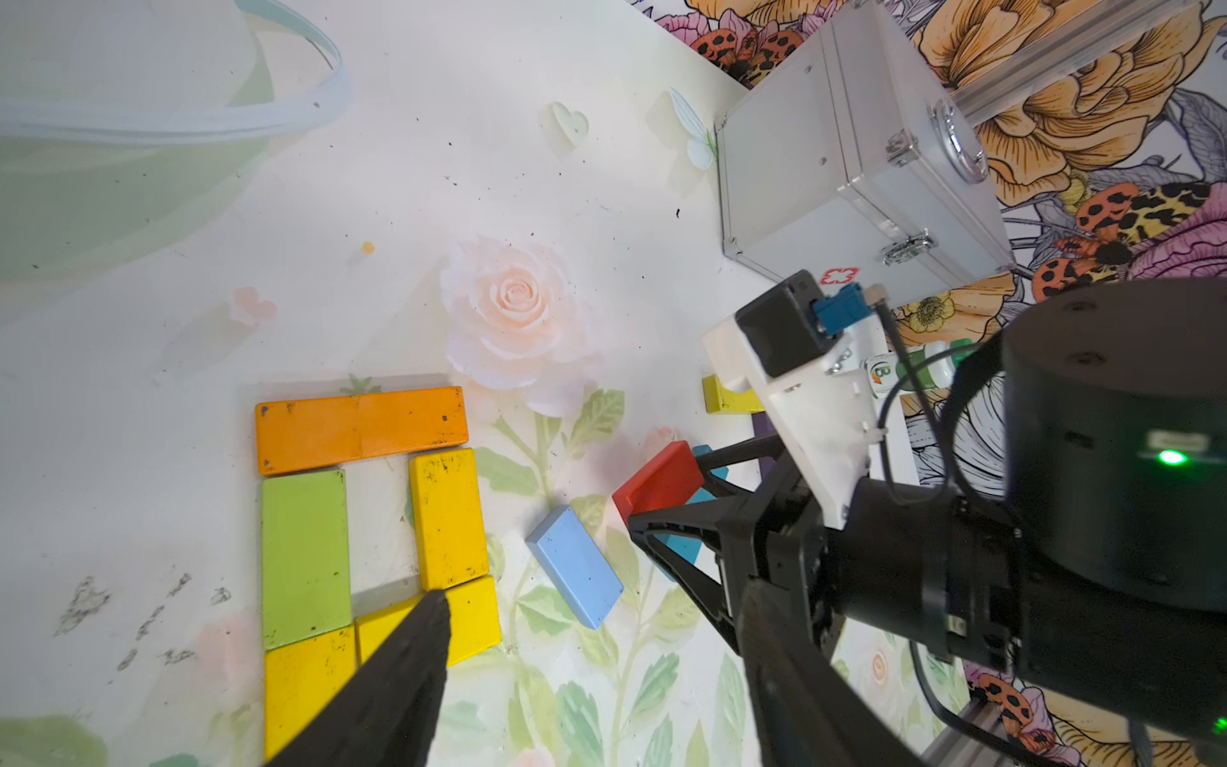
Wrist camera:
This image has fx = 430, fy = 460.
Out of the orange block @ x=359, y=429 and the light blue block @ x=573, y=564, closest to the camera is the orange block.
The depth at the yellow block @ x=448, y=519 is 21.0 centimeters.
The orange block @ x=359, y=429 measures 2.8 centimeters across.
Measured point to point, the green block @ x=305, y=557 and the light blue block @ x=573, y=564 are 12.7 centimeters apart.
The orange block @ x=359, y=429 lies at a distance from the yellow block @ x=448, y=519 of about 5.7 centimeters.
